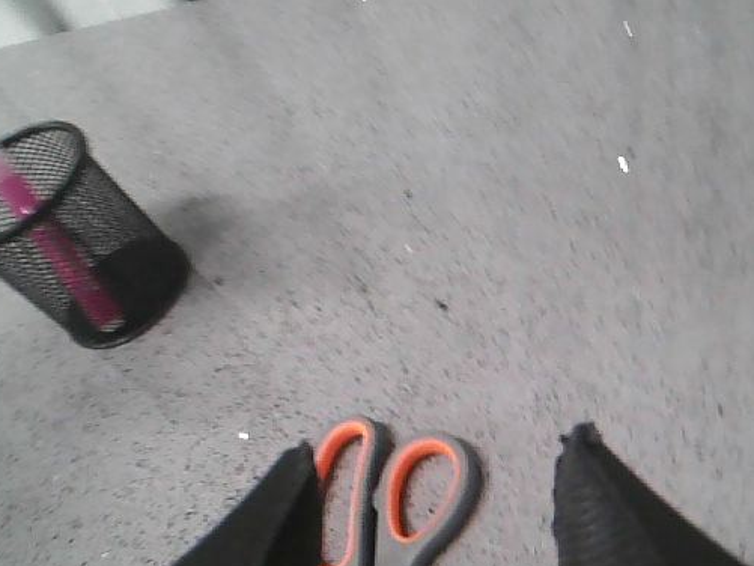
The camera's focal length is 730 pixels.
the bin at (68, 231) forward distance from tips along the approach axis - 26.8 cm
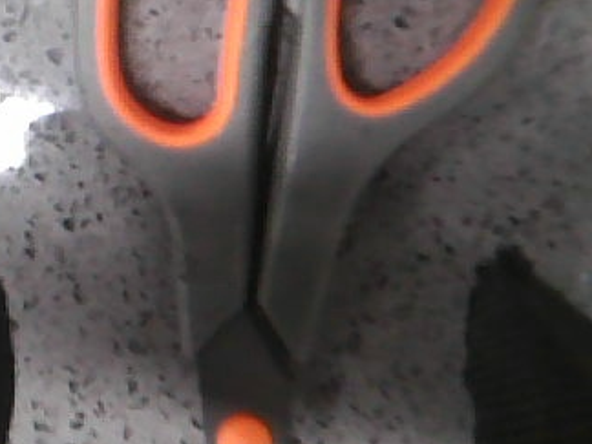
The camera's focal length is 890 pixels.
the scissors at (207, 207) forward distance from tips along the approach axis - 4.3 cm
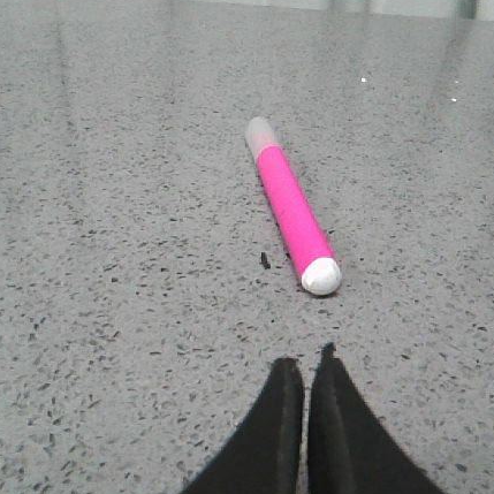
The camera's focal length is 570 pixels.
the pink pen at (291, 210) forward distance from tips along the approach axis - 12.8 cm
